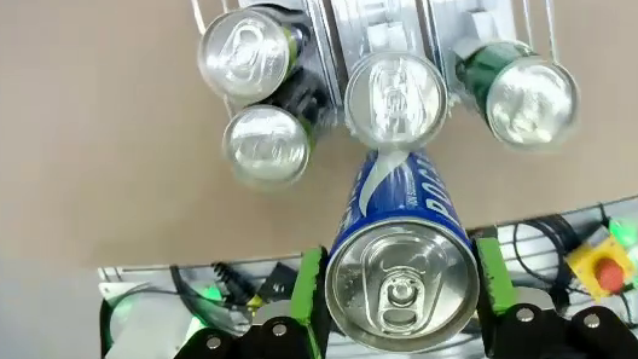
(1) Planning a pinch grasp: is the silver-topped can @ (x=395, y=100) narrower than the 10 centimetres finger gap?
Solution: yes
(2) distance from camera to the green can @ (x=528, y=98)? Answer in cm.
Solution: 21.7
